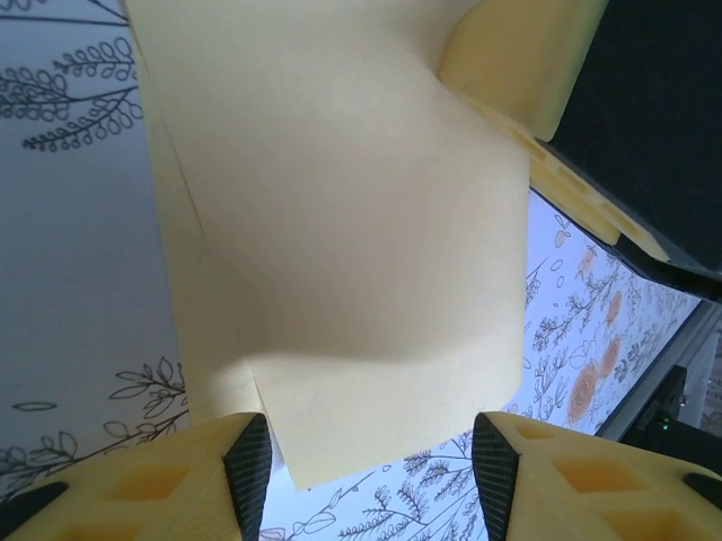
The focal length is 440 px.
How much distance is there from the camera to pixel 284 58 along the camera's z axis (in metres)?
0.09

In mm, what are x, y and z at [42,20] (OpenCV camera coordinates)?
(-47, -37, 64)

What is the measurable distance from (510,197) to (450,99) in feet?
0.11

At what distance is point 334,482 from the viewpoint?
12.9 centimetres

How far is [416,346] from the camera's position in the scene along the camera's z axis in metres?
0.12

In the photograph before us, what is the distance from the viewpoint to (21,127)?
0.07m

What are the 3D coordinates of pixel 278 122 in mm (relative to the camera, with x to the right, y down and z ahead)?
(-18, -30, 89)

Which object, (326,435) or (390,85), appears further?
(326,435)

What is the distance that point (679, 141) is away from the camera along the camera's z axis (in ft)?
0.22

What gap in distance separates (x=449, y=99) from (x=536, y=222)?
0.09 metres

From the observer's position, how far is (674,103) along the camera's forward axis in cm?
6.7

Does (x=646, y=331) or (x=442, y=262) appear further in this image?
(x=646, y=331)

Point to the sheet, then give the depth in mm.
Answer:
(350, 225), 101 mm

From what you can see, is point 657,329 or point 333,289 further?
point 657,329

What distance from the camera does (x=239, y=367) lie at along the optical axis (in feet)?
0.33

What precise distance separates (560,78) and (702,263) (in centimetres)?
3.7

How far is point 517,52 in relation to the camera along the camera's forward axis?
7.9cm

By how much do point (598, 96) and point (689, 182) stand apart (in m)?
0.02
